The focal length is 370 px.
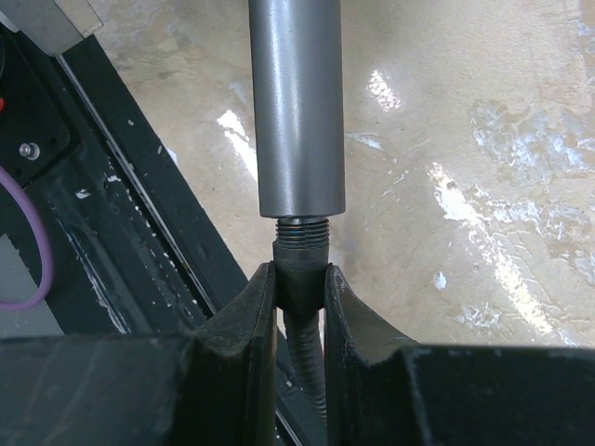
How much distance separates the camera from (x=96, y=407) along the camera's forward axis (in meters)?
0.030

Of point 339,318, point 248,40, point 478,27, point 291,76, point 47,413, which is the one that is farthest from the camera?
point 248,40

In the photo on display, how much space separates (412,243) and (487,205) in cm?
5.0

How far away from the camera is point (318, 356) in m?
0.132

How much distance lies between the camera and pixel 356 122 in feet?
0.770

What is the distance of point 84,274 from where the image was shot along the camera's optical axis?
10.81 inches

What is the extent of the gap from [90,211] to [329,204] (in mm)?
230

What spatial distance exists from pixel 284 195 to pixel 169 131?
18.0 cm

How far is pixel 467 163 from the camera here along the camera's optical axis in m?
0.222

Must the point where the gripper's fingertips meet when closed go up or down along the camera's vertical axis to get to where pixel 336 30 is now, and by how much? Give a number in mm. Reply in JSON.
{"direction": "up", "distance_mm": 82}

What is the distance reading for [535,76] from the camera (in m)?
0.212

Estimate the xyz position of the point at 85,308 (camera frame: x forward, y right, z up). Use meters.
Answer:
(0.275, -0.167, -0.060)

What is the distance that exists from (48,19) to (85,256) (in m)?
0.201

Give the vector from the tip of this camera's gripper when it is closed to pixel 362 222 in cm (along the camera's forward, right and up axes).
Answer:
(8.8, 3.8, 2.2)

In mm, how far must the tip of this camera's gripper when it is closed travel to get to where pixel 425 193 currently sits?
116

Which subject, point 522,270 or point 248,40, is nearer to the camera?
point 522,270

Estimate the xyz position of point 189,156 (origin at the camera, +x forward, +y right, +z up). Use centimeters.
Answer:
(26.0, -8.2, 5.1)

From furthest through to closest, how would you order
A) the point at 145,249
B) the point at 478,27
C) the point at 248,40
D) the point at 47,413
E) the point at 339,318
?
the point at 145,249, the point at 248,40, the point at 478,27, the point at 339,318, the point at 47,413

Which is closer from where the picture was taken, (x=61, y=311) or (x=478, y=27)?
(x=478, y=27)

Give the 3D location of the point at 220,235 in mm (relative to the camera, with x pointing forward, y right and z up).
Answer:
(259, -60, -5)

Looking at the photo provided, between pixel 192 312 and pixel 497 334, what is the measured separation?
0.667ft

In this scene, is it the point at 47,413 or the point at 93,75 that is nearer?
the point at 47,413

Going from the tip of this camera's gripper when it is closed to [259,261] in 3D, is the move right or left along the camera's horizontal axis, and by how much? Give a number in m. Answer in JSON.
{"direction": "left", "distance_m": 0.030}

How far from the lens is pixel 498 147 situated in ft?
0.713

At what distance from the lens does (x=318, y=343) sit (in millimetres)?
132

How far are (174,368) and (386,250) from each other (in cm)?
21.2

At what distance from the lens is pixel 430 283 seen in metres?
0.230
